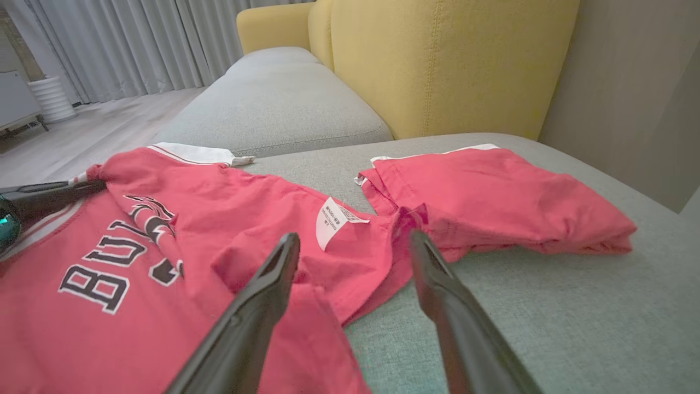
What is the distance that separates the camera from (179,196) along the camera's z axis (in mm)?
264

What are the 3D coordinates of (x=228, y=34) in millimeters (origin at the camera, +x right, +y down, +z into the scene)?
(-1315, -1984, 2854)

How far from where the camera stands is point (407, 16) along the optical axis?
48.8 cm

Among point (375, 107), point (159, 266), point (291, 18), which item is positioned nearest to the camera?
point (159, 266)

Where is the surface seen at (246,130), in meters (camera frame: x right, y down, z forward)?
(-0.213, -0.182, 0.554)

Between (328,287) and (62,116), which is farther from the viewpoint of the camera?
(62,116)

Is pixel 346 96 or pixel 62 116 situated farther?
pixel 62 116

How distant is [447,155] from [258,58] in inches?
73.31

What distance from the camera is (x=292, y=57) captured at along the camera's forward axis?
5.201ft

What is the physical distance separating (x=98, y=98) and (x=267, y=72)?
3119 mm

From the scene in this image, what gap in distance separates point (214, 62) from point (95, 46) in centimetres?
115.0

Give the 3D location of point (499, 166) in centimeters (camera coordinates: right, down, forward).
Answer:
(13.8, -4.8, 24.8)

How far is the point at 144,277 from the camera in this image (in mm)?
194

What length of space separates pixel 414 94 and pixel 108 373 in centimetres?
56.9

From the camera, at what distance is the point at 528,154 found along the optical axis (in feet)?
1.227

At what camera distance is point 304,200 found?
248 millimetres

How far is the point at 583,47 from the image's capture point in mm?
472

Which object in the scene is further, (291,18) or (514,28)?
(291,18)

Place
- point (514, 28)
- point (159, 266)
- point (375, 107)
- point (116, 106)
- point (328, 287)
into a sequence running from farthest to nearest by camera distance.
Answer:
point (116, 106) > point (375, 107) > point (514, 28) > point (159, 266) > point (328, 287)

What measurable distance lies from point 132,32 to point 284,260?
388.8cm

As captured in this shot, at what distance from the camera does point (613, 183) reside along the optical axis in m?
0.300

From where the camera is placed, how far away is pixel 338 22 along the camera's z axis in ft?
3.665

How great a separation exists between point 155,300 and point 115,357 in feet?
0.126
